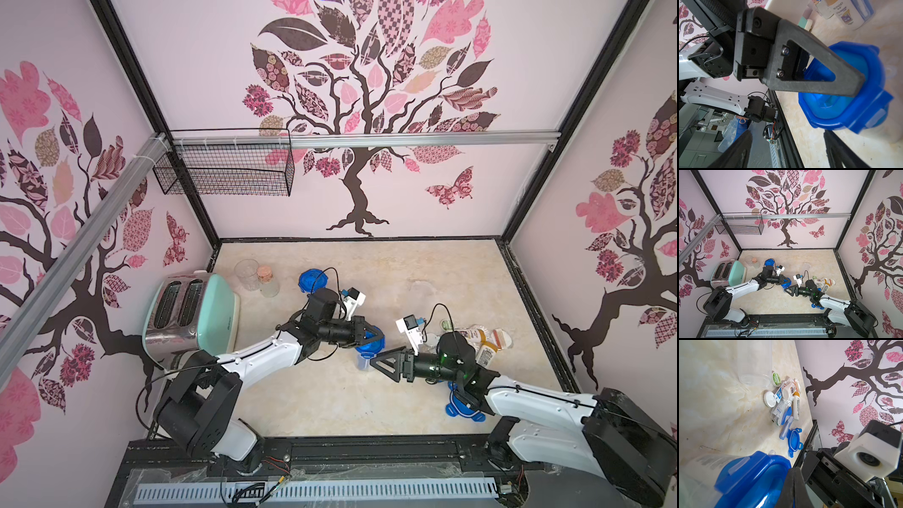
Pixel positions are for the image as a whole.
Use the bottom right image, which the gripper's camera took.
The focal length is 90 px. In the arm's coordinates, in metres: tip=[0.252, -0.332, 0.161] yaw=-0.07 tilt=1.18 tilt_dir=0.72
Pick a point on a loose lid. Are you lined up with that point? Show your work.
Loose lid: at (794, 440)
Spot straight below the gripper: (783, 472)
Offset right in the image ≈ 0.265 m
Offset up in the image ≈ 0.049 m
Image right, in the arm's axes = (cos(yaw), sin(yaw)) = (cos(-0.07), sin(-0.07)) = (0.998, -0.070)
Image up, in the arm's axes = (-sin(yaw), cos(yaw)) = (0.070, 0.998)
Move = offset right * image right + offset up * image up = 0.265 * (0.998, -0.070) + 0.049 * (0.070, 0.998) = (0.268, 0.030) m
Target = tip + move = (0.252, -0.332) + (0.268, 0.030) = (0.520, -0.302) m
Length of the move = sqrt(0.268^2 + 0.030^2) = 0.270 m
Lined up (within 0.02 m)? 0.270 >= 0.02, so no
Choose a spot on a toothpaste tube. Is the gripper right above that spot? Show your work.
Toothpaste tube: at (778, 395)
Spot straight below the gripper: (783, 472)
Offset right in the image ≈ 0.130 m (as if seen from straight overhead; perspective puts the point's pixel left of the landing spot)
Offset up in the image ≈ 0.181 m
Image right, in the arm's axes = (cos(yaw), sin(yaw)) = (cos(-0.07), sin(-0.07)) = (0.998, -0.070)
Image up, in the arm's axes = (-sin(yaw), cos(yaw)) = (0.070, 0.998)
Move = offset right * image right + offset up * image up = 0.130 * (0.998, -0.070) + 0.181 * (0.070, 0.998) = (0.142, 0.172) m
Target = tip + move = (0.252, -0.332) + (0.142, 0.172) = (0.394, -0.160) m
Length of the move = sqrt(0.142^2 + 0.172^2) = 0.223 m
Lined up (within 0.02 m)? 0.223 >= 0.02, so no
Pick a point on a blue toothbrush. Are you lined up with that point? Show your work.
Blue toothbrush: at (786, 427)
Spot straight below the gripper: (783, 472)
Offset right in the image ≈ 0.190 m
Offset up in the image ≈ 0.090 m
Image right, in the arm's axes = (cos(yaw), sin(yaw)) = (cos(-0.07), sin(-0.07)) = (0.998, -0.070)
Image up, in the arm's axes = (-sin(yaw), cos(yaw)) = (0.070, 0.998)
Move = offset right * image right + offset up * image up = 0.190 * (0.998, -0.070) + 0.090 * (0.070, 0.998) = (0.196, 0.077) m
Target = tip + move = (0.252, -0.332) + (0.196, 0.077) = (0.448, -0.255) m
Length of the move = sqrt(0.196^2 + 0.077^2) = 0.211 m
Lined up (within 0.02 m)? 0.211 >= 0.02, so no
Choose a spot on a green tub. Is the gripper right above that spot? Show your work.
Green tub: at (776, 379)
Spot straight below the gripper: (783, 472)
Offset right in the image ≈ 0.123 m (as if seen from straight overhead; perspective puts the point's pixel left of the landing spot)
Offset up in the image ≈ 0.236 m
Image right, in the arm's axes = (cos(yaw), sin(yaw)) = (cos(-0.07), sin(-0.07)) = (0.998, -0.070)
Image up, in the arm's axes = (-sin(yaw), cos(yaw)) = (0.070, 0.998)
Move = offset right * image right + offset up * image up = 0.123 * (0.998, -0.070) + 0.236 * (0.070, 0.998) = (0.139, 0.227) m
Target = tip + move = (0.252, -0.332) + (0.139, 0.227) = (0.391, -0.105) m
Length of the move = sqrt(0.139^2 + 0.227^2) = 0.266 m
Lined up (within 0.02 m)? 0.266 >= 0.02, so no
